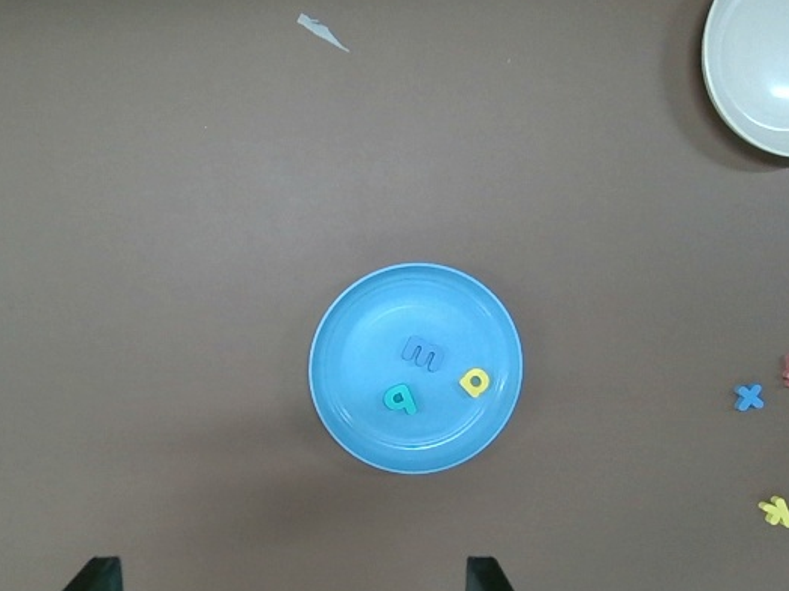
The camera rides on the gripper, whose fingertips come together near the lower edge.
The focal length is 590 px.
How far forward must the end effector still travel before its fingertips draw level with the blue plate at (416, 351)?
Answer:
Approx. 15.5 inches.
Looking at this frame, should the TCP go left to align with the blue plate at (416, 351)?
Answer:
No.
I'm the arm. In my wrist camera, how far is the blue plate at (416, 351) above or below where I'm pointing?
Answer:
1.0 inches up.
